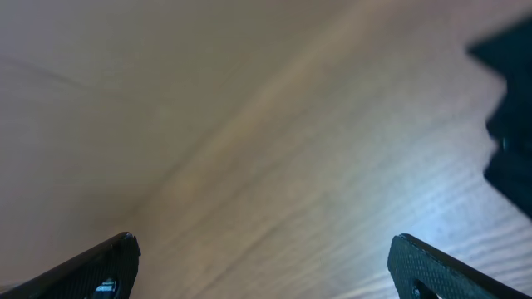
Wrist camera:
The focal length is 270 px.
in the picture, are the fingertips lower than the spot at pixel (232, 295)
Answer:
no
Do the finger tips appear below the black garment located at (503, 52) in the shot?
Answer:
yes
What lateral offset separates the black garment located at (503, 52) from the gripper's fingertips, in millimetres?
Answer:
261 mm to the right
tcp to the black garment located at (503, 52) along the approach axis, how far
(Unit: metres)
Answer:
roughly 0.241 m
